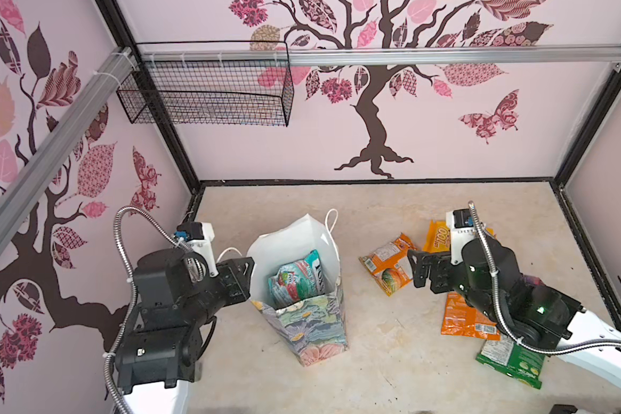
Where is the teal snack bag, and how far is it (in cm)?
(304, 281), 88.9 cm
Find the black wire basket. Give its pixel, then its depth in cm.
(180, 80), 95.6 cm
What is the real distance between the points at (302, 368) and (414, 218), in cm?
52.8
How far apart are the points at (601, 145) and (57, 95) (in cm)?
131.1
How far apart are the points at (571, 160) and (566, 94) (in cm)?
21.3
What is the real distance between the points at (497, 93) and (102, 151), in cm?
97.9
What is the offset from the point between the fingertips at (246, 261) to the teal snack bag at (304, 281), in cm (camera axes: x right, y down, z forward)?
7.9, 6.6, 18.1
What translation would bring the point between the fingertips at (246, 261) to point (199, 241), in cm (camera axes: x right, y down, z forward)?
-4.3, -4.2, -10.1
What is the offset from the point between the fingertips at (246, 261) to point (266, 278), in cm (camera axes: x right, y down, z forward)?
0.6, 5.2, 12.5
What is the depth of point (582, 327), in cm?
49.5
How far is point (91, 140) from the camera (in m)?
0.801
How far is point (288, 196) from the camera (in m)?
1.200
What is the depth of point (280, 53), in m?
0.925
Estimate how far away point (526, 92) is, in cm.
107.2
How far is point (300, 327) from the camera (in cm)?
74.5
